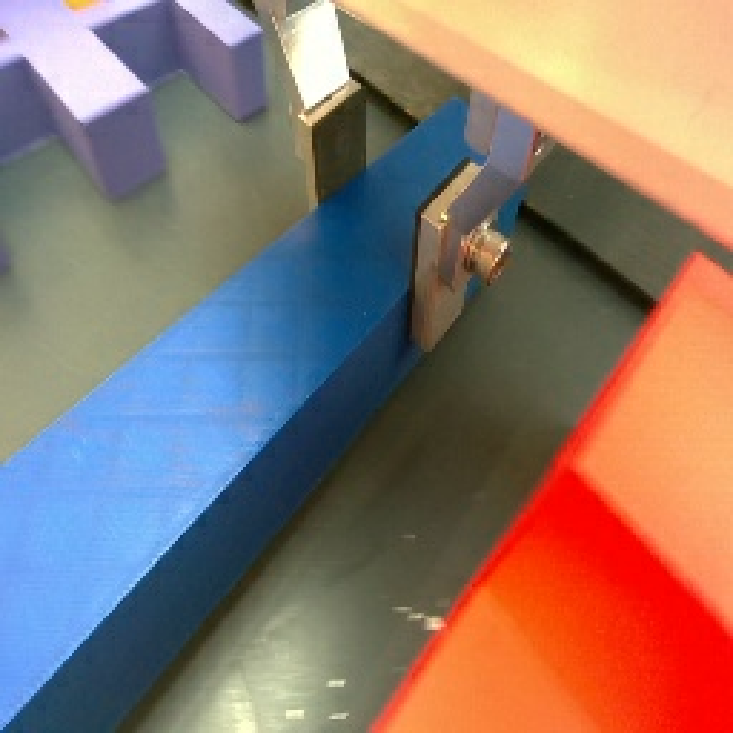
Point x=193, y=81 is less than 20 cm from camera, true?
Nope
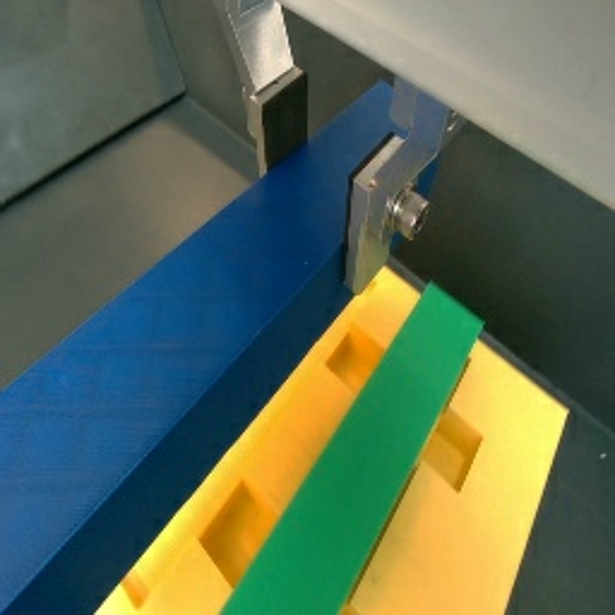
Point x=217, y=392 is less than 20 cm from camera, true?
Yep
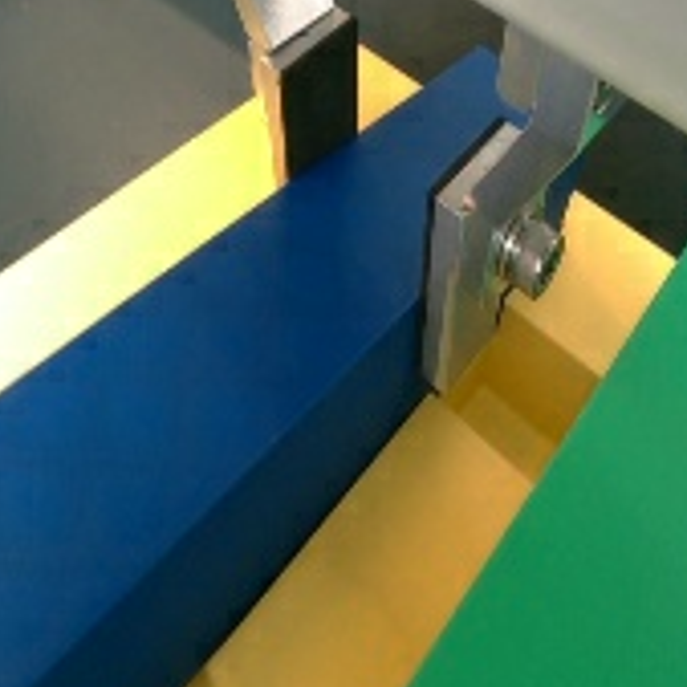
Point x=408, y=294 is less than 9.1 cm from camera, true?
Nope
